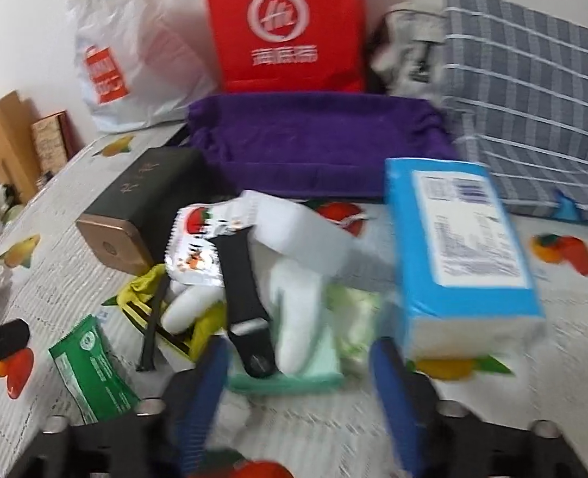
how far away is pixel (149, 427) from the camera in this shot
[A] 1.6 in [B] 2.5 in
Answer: B
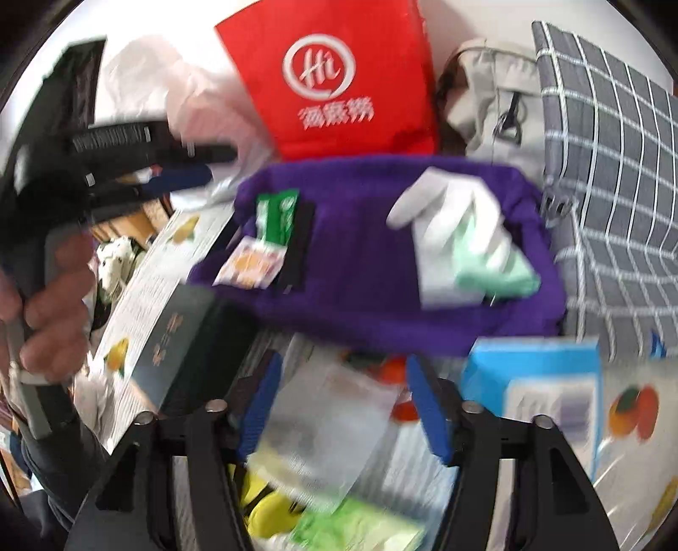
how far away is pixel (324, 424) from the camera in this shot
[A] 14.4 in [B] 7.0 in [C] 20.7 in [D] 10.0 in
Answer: B
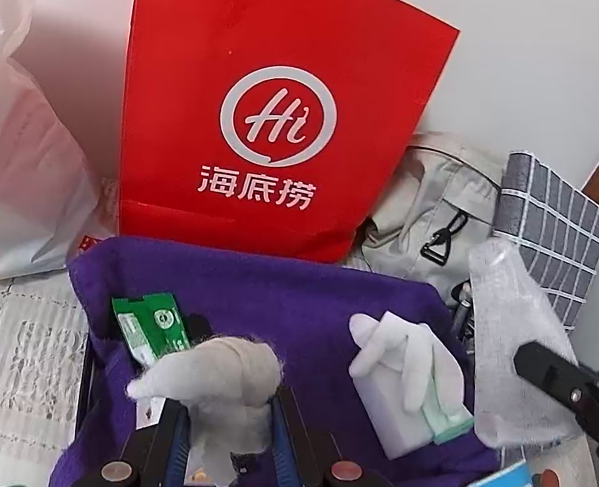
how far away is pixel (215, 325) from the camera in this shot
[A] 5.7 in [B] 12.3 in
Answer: B
